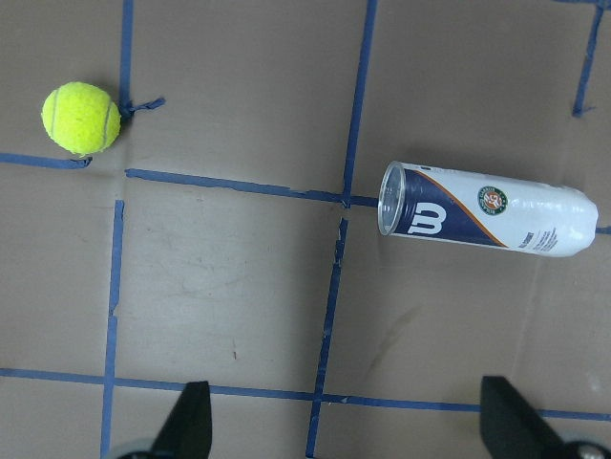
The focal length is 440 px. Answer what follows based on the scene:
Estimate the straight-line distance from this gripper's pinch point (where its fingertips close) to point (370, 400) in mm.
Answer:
405

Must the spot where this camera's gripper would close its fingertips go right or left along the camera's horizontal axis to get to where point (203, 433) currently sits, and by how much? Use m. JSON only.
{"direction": "left", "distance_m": 0.045}

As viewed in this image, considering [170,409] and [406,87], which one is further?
[170,409]

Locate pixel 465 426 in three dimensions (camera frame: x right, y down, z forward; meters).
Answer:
(0.194, 0.247, 0.550)

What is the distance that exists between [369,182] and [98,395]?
39.1 centimetres

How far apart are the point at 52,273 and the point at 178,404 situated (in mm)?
419

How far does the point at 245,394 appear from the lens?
518 millimetres

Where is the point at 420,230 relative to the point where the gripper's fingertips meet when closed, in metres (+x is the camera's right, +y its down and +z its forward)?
(0.096, -0.056, 0.269)

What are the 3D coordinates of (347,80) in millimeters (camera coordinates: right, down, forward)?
(39, -154, 461)

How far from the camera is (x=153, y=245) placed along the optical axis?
18.76 inches

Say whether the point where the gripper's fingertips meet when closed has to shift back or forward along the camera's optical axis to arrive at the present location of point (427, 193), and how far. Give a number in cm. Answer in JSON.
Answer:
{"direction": "forward", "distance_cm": 25.7}

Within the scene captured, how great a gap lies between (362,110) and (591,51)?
0.258m

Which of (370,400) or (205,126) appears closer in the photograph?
(205,126)

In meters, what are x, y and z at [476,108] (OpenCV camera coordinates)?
(0.181, -0.130, 0.478)

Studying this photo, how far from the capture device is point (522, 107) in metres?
0.481

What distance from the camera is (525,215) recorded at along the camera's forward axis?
16.93 inches

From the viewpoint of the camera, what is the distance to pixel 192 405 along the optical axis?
127 millimetres

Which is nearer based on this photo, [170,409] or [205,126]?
[205,126]

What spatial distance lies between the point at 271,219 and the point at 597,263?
0.389m

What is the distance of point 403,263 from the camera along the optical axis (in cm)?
50.4

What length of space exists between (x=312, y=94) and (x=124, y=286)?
0.950ft

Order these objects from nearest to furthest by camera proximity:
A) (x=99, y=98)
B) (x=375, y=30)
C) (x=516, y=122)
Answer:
(x=99, y=98), (x=375, y=30), (x=516, y=122)

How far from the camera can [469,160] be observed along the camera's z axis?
1.601ft

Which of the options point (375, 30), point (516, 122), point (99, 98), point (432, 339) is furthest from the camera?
point (432, 339)

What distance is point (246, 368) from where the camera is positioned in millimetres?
512

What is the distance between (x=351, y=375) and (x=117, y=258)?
297mm

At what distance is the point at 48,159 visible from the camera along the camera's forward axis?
0.451m
